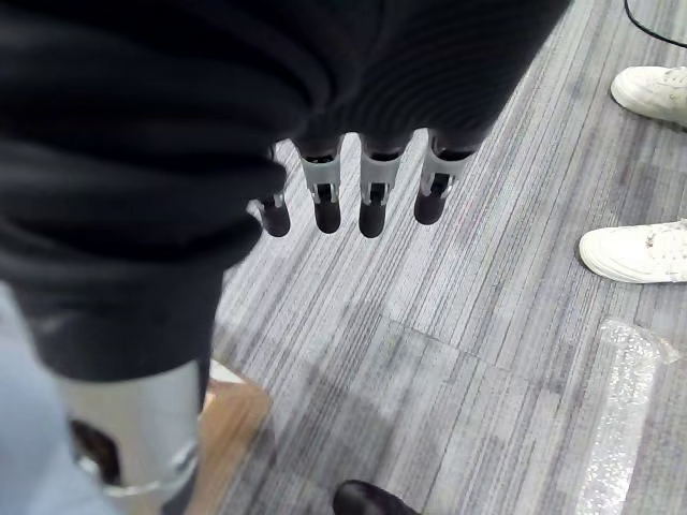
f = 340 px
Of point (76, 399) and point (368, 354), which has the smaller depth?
Point (76, 399)
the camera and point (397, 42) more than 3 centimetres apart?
Yes
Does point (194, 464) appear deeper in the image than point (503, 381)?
No
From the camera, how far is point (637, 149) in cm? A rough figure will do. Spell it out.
Fifty-nine centimetres
